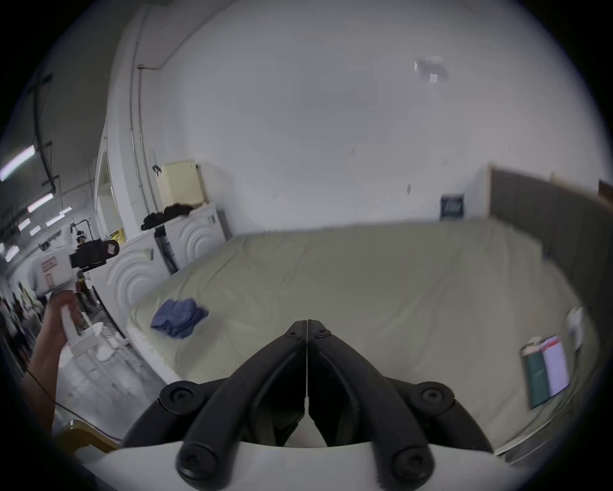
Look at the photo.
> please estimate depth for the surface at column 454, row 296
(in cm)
39.3 cm
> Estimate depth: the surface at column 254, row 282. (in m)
0.729 m
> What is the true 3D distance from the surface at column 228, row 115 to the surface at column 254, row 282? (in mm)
1461 mm
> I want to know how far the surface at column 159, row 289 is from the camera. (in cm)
83.0 cm
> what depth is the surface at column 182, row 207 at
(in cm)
124.3 cm
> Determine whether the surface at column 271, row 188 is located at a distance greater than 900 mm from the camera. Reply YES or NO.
YES
